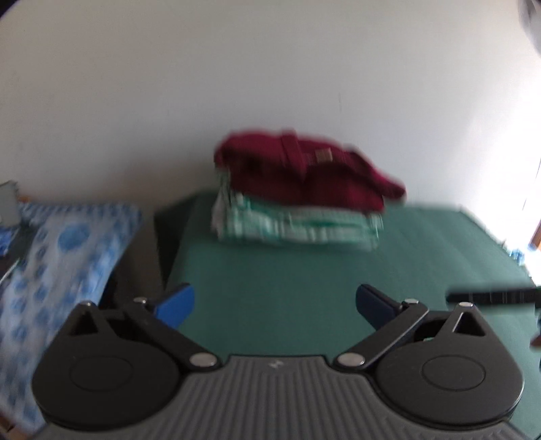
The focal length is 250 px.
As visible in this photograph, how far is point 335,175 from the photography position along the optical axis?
312 millimetres

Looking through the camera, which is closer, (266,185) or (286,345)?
(286,345)

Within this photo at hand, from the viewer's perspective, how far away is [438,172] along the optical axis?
0.578 meters

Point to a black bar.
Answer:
[490,297]

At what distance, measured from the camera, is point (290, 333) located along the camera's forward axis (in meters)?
0.213

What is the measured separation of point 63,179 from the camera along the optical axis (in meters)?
0.380

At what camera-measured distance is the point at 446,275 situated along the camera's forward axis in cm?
30.8

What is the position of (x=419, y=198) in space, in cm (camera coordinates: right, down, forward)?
(41.4, -7.2, 60.3)

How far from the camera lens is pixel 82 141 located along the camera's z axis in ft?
1.176

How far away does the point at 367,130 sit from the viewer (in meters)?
0.485

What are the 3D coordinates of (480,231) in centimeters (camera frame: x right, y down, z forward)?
(53.6, 1.7, 46.9)

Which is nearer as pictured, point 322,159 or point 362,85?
point 322,159

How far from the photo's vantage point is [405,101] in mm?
459

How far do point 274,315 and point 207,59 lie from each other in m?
0.407

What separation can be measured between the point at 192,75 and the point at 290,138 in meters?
0.225

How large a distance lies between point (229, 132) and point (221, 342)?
0.363 m

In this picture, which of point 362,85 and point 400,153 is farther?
point 400,153

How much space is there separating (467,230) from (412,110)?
1.030 ft
